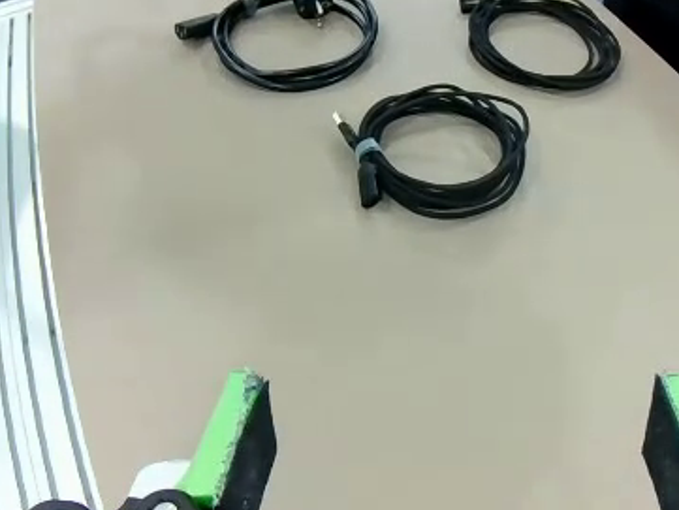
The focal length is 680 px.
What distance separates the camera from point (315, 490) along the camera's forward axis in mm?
377

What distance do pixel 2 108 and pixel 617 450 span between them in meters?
0.807

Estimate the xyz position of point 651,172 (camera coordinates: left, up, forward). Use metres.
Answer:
(-0.259, 0.068, 0.523)

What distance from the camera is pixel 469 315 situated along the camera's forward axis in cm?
44.6

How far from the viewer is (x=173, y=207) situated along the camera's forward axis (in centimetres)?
50.6

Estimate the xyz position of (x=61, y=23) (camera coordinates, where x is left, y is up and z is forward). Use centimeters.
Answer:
(30.7, 24.1, 66.7)

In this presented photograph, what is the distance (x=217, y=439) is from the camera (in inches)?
4.59

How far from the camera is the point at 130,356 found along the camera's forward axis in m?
0.432

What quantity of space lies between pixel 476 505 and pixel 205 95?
407mm

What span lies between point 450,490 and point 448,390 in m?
0.065

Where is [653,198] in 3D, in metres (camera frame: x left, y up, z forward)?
(-0.251, 0.044, 0.506)

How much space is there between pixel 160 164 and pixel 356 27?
9.72 inches

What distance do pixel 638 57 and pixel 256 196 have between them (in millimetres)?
410

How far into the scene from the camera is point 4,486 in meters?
0.518

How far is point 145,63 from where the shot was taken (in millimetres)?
618

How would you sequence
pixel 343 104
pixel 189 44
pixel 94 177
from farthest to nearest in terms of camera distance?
pixel 189 44
pixel 343 104
pixel 94 177

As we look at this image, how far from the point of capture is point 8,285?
64.3cm

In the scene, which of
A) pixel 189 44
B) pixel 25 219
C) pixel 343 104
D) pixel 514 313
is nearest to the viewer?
pixel 514 313

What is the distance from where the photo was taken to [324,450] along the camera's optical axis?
391 mm

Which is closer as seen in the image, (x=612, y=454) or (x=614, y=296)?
(x=612, y=454)

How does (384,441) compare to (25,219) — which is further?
(25,219)

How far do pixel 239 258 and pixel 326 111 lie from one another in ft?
0.539

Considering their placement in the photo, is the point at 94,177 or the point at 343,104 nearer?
the point at 94,177
